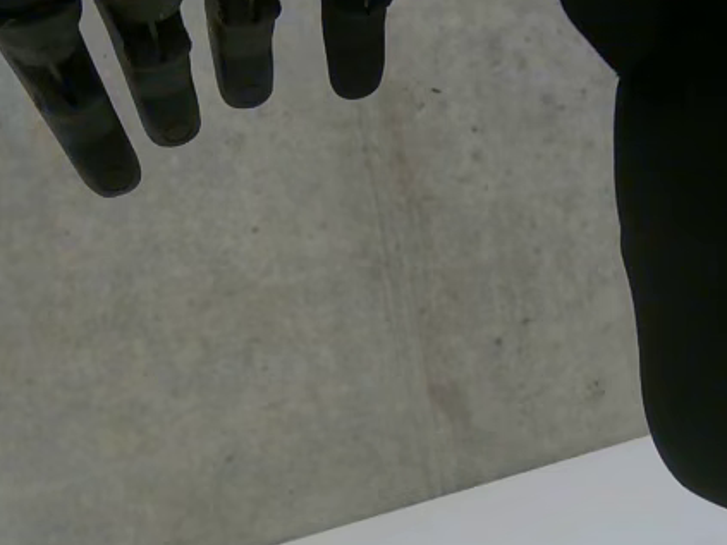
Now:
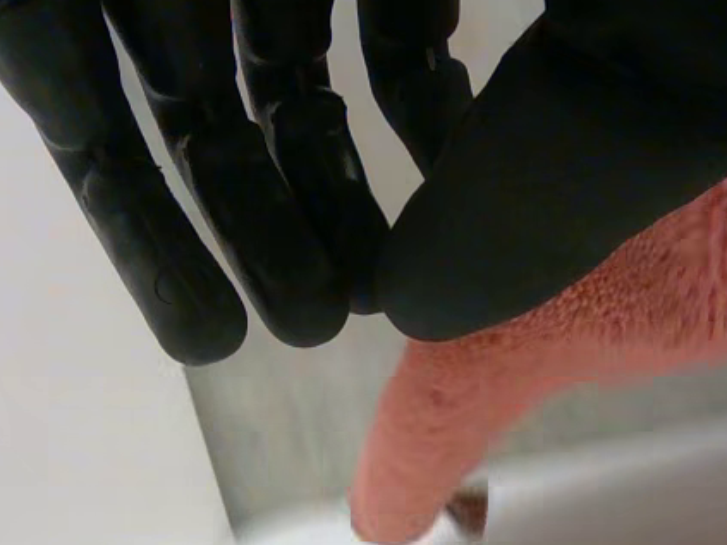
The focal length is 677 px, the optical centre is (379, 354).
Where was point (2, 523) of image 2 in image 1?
out of view
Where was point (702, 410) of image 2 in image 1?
[339, 513]
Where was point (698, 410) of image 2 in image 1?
[336, 513]
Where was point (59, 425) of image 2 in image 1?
out of view
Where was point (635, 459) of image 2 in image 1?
out of view
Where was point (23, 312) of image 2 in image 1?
out of view
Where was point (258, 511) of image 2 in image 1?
out of view
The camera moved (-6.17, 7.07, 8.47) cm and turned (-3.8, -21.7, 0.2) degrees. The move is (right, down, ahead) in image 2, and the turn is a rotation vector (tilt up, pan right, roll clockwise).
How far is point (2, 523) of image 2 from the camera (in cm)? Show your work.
Same point in image 1: out of view, so can't triangulate
Depth by eye ~ 36.7 cm
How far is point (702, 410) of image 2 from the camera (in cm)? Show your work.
Same point in image 1: (339, 513)
Lens distortion: small
Corrected for the turn = (339, 513) rotated by (3.8, 21.7, -0.2) degrees = (602, 472)
Parallax in x = 602 - 702 = -100 px
Pixels from centre = 602 - 379 = 223 px
Depth = (focal length * move right - pixels from centre * move ahead) / parallax = (677 * (-6.17) - 223 * 8.47) / (-100) = (-4177.09 - 1888.81) / (-100) = -6065.9 / (-100) = 60.7 cm
